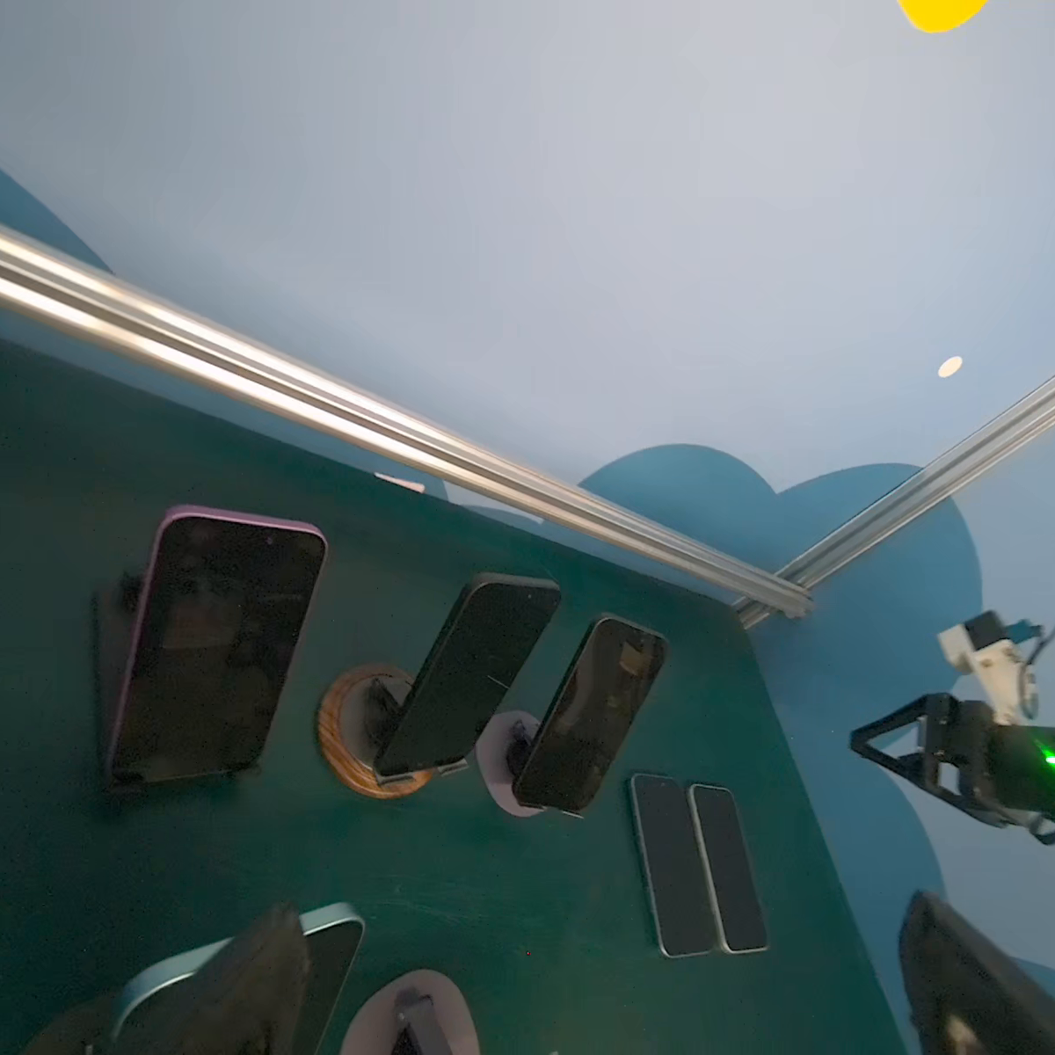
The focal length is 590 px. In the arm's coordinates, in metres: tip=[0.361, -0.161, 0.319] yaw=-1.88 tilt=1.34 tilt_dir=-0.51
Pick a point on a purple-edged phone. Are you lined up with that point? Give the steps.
Purple-edged phone: pixel (209, 649)
Going straight down, the gripper lands: below the image
Error right in the image ≈ -0.067 m
Error up in the image ≈ 0.153 m
Image right, in the arm's axes = (cos(yaw), sin(yaw)) = (cos(-1.88), sin(-1.88)) = (-0.304, -0.953)
Image up, in the arm's axes = (-sin(yaw), cos(yaw)) = (0.953, -0.304)
Move = error right × image right + error up × image up = -0.067 × (-0.304, -0.953) + 0.153 × (0.953, -0.304) = (0.166, 0.017) m
Goal = tip + move = (0.361, -0.161) + (0.166, 0.017) = (0.527, -0.144) m
Length of the move = √(0.166² + 0.017²) = 0.167 m
Lined up (within 0.02 m)? 0.167 ≥ 0.02, so no
